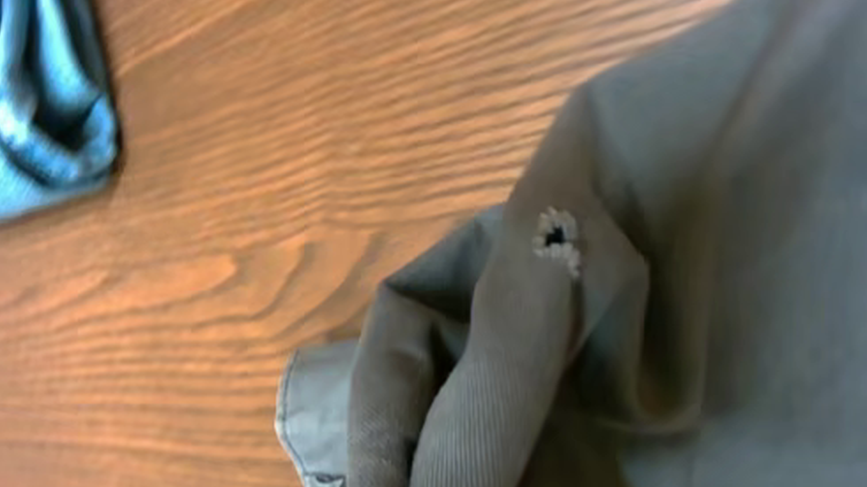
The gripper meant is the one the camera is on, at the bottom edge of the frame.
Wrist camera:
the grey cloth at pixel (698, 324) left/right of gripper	right
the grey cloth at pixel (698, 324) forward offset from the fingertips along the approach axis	4.3 cm
